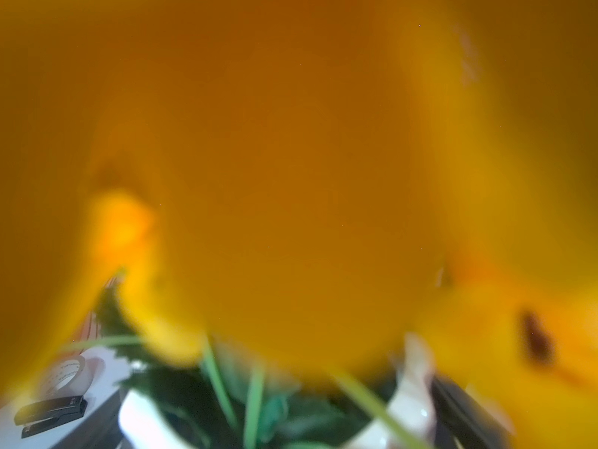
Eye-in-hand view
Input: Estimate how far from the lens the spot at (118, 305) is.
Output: 6 cm
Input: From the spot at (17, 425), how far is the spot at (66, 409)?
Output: 9 cm
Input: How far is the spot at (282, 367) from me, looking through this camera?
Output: 6 cm
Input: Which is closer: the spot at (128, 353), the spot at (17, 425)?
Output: the spot at (128, 353)
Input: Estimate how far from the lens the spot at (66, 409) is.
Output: 49 cm
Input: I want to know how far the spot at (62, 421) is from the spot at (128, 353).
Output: 68 cm
